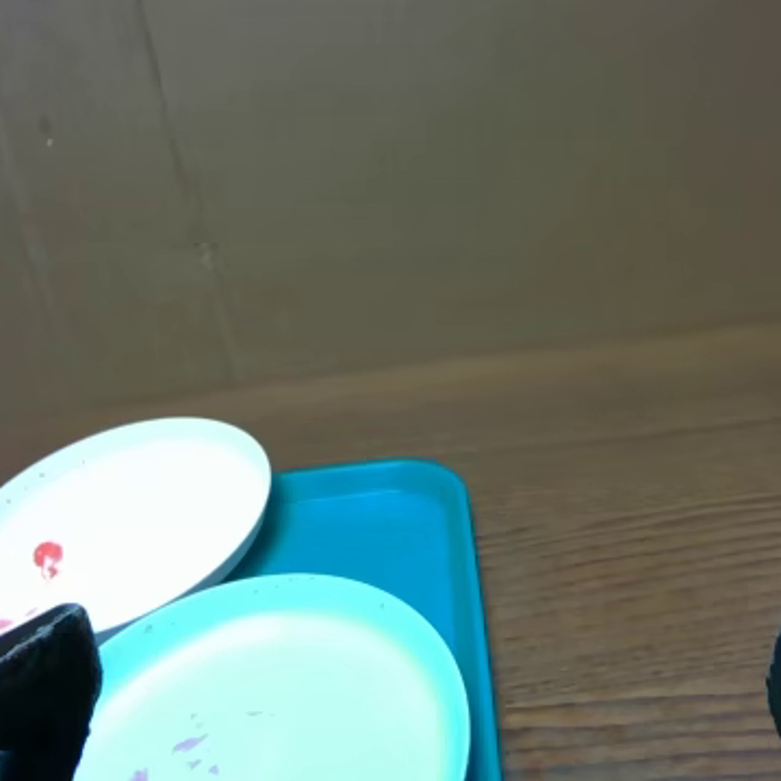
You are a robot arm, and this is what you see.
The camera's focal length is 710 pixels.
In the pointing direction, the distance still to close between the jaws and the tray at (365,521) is 28.0 cm.
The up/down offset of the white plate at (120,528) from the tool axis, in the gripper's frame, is 18.8 cm down.
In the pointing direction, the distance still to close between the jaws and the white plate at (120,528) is 28.6 cm.
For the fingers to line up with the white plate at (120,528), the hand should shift 19.4 cm left.
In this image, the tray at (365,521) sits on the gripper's left.
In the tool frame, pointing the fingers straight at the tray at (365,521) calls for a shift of 4.1 cm left and 17.8 cm down.
